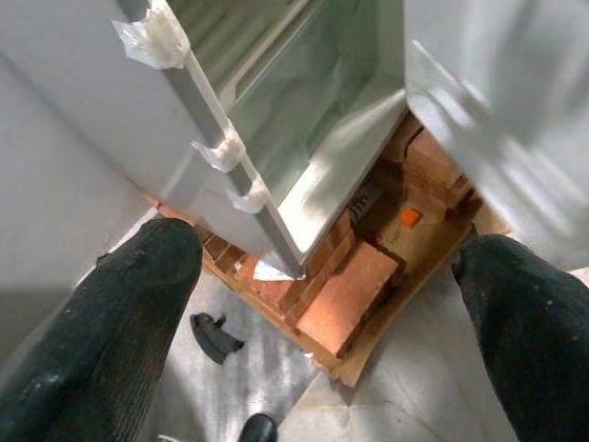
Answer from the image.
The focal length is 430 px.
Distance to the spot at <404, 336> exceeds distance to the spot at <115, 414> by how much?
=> 697 mm
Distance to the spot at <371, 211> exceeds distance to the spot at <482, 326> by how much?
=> 777 mm
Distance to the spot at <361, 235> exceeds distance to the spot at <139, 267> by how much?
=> 774 mm
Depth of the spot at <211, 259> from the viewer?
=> 852 mm
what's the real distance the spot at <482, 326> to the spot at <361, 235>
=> 764 mm
